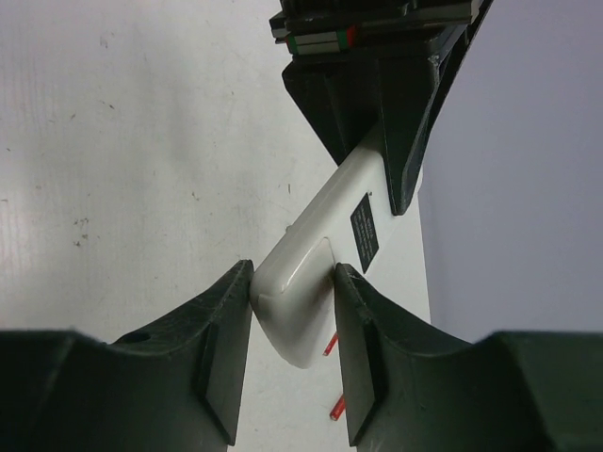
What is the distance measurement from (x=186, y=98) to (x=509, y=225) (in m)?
0.561

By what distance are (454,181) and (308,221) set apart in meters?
0.639

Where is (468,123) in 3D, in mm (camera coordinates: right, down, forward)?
(315, -188, 685)

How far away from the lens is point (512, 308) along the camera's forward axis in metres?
0.630

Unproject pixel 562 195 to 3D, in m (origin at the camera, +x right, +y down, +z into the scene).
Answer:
(0.415, -0.046, 0.580)

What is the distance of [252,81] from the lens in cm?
41.9

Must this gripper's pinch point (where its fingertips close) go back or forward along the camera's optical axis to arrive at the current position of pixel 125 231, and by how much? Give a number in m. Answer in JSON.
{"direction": "forward", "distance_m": 0.146}

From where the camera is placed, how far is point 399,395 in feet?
0.193

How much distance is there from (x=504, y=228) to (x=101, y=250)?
62.1cm

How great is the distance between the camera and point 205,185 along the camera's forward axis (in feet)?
1.172

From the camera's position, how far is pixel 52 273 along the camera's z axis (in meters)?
0.255

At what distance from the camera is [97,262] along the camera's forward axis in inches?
10.92

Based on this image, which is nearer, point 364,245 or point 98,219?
point 364,245

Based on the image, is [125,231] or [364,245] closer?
[364,245]

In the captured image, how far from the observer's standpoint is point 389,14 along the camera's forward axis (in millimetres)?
128

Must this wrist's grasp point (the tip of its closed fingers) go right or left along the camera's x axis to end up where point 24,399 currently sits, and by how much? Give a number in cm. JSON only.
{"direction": "left", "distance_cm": 2.0}

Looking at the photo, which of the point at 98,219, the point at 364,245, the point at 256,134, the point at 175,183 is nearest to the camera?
the point at 364,245

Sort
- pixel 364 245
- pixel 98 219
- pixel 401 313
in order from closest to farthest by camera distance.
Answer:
pixel 401 313, pixel 364 245, pixel 98 219

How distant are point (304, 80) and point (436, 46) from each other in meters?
0.057

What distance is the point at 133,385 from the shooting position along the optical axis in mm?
48

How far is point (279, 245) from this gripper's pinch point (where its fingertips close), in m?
0.019

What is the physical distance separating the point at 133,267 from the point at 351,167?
0.217 metres

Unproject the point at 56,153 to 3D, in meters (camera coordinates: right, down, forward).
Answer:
(-0.176, -0.052, 0.266)

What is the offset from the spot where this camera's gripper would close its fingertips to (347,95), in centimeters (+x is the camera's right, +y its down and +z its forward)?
(2.4, -7.6, 1.5)

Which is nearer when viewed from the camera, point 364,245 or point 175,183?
point 364,245

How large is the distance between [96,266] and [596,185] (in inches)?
26.11

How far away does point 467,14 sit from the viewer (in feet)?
0.388
